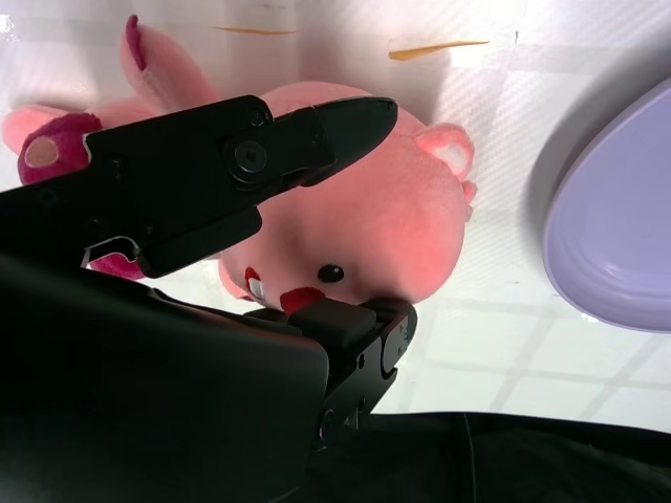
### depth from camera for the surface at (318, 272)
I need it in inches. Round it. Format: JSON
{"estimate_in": 6}

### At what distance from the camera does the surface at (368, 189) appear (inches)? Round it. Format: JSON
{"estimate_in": 6}

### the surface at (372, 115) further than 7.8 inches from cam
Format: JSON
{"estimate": false}

